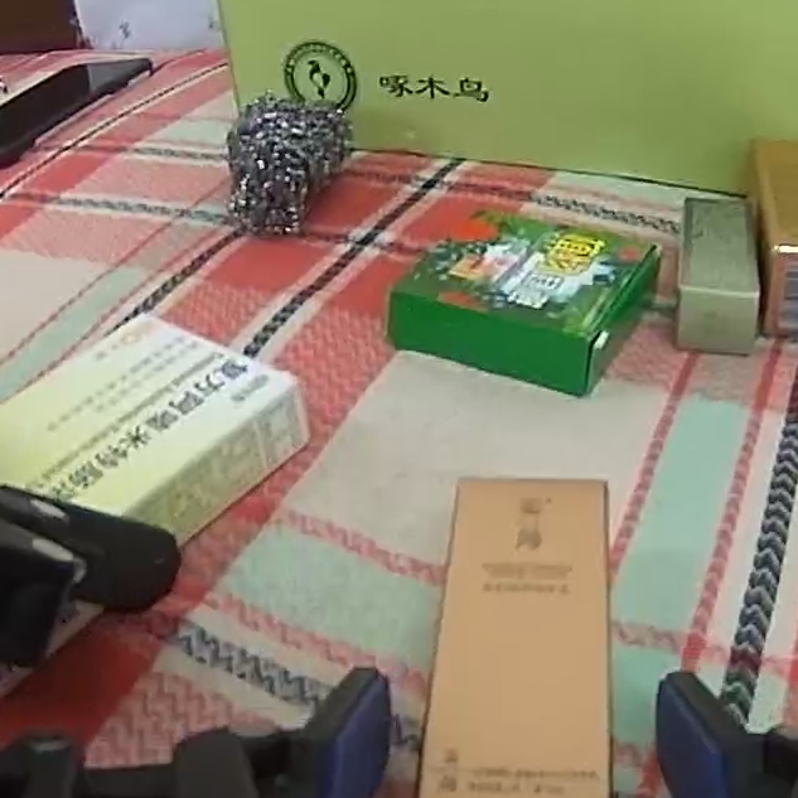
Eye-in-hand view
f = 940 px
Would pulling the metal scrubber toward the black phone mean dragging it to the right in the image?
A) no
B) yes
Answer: A)
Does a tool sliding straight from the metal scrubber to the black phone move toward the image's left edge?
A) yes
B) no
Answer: A)
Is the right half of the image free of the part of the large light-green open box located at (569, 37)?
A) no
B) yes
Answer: A)
